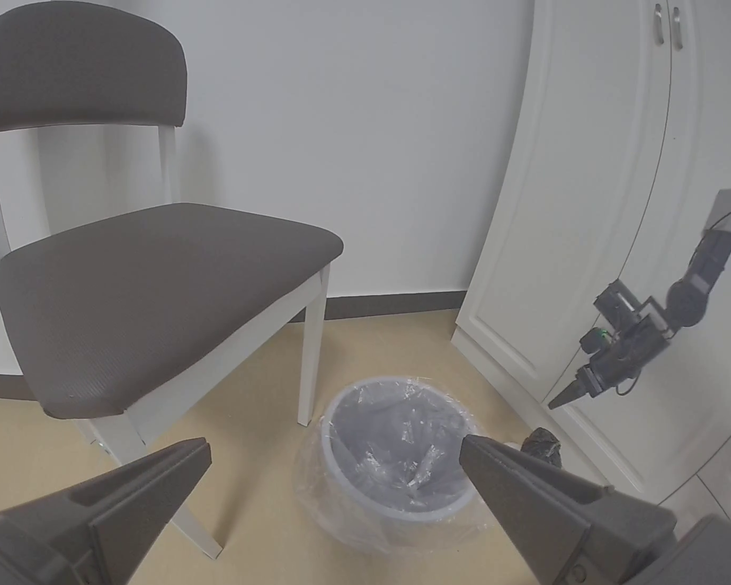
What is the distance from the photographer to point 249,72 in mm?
520

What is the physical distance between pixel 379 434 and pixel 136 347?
1.314 ft

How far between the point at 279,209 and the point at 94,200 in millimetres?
478

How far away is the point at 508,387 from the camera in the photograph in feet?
2.49

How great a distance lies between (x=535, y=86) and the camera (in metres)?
0.58

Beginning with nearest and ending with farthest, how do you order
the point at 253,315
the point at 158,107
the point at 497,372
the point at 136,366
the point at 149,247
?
the point at 136,366, the point at 253,315, the point at 149,247, the point at 158,107, the point at 497,372

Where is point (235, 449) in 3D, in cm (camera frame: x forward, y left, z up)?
(47.4, 26.5, -32.8)

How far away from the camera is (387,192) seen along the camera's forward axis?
2.748 feet

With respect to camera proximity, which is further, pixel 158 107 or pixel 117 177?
pixel 117 177

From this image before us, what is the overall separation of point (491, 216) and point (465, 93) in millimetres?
491

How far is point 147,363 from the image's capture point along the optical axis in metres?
0.12

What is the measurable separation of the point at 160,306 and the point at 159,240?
0.16 meters

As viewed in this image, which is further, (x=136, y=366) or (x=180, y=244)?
(x=180, y=244)

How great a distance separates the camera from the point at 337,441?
313 mm

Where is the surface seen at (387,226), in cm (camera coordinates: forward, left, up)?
(89.7, -7.4, 21.8)

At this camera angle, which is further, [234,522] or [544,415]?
[544,415]

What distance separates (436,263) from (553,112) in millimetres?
650

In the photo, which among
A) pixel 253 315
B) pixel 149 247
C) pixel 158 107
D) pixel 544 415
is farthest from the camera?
pixel 544 415

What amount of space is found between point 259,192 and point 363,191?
0.30 m

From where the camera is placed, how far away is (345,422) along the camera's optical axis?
0.38 m

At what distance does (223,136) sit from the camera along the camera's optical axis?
1.871ft

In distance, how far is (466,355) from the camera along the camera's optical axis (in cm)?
92.7

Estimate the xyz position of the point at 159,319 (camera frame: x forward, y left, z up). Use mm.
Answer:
(151, 137, -17)
